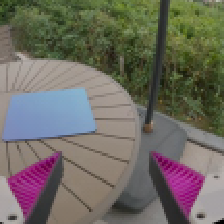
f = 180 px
**Question:** From where this photo was taken, how far away is the dark pole at (164, 31)?
**Answer:** It's 33.0 inches away.

**Question:** How much distance separates the camera from the blue mat at (48, 113)?
**Answer:** Close to 20.1 inches.

**Question:** the camera and the round slatted table at (94, 142) more than 40 inches apart?
**Answer:** No

**Question:** Depth-wise, how much farther is the spot at pixel (28, 17) than the spot at pixel (133, 69)?
**Answer:** Close to 20.1 inches.

**Question:** Can you tell if the spot at pixel (79, 208) is closer to the camera than the spot at pixel (50, 17)?
**Answer:** Yes

**Question:** From this vantage point, how far off is the spot at pixel (69, 146)?
**Answer:** Its depth is about 16.9 inches.

**Question:** Depth check: is the spot at pixel (146, 192) in front of the spot at pixel (42, 71) from the camera's point of view?
**Answer:** No

